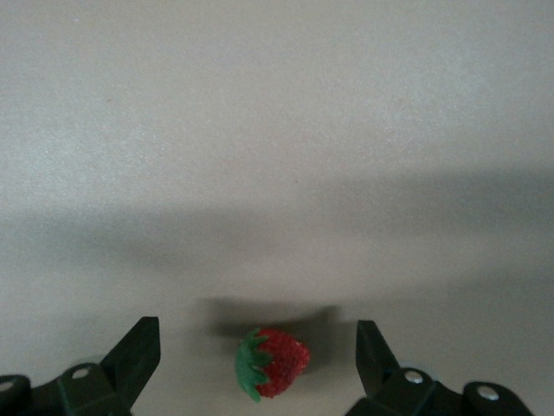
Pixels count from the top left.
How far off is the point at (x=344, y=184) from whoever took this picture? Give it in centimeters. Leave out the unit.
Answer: 16.3
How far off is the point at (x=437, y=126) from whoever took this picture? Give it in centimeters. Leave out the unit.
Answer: 16.0
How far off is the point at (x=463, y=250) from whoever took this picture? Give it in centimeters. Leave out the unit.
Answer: 16.6
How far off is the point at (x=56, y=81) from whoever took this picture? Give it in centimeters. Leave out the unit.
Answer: 16.2
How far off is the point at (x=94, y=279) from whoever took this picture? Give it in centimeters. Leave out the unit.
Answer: 17.1
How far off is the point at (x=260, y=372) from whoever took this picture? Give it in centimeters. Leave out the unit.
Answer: 15.3
